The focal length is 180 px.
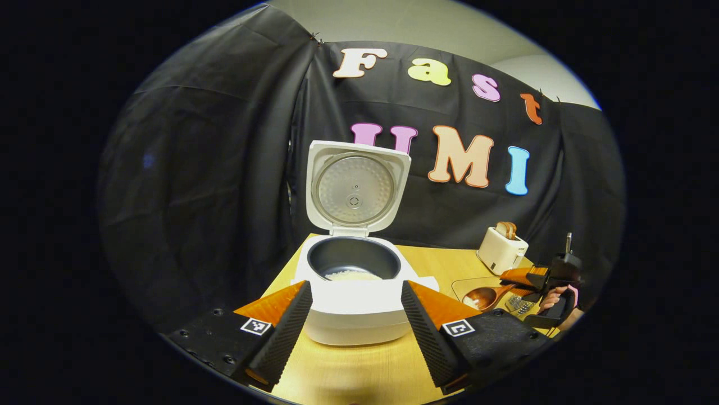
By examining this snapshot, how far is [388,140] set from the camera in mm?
761

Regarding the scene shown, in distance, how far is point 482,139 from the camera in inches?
25.71

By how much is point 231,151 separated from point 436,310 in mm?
683

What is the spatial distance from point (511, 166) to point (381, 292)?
0.913 meters

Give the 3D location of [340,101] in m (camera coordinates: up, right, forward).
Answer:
(0.586, -0.095, 0.747)

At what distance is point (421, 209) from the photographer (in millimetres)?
794

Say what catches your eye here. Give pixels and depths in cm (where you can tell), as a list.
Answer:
- spoon (486, 296)
- toaster (502, 251): 49.8 cm
- little rice (353, 276): 42.5 cm
- white rice cooker (359, 306): 19.4 cm

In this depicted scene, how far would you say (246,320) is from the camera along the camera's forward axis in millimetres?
60

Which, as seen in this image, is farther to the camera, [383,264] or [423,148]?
[423,148]

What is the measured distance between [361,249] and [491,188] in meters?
0.715

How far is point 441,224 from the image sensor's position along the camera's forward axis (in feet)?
2.574

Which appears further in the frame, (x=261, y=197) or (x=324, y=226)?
(x=261, y=197)

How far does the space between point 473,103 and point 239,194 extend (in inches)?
45.14

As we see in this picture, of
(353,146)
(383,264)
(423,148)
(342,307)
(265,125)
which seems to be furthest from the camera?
(423,148)

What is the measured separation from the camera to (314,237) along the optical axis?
16.39 inches

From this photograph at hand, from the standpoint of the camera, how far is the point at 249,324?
5.8 cm

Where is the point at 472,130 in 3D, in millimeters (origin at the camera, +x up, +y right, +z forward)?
(403, 531, 657)

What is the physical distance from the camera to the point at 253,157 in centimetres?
59.2
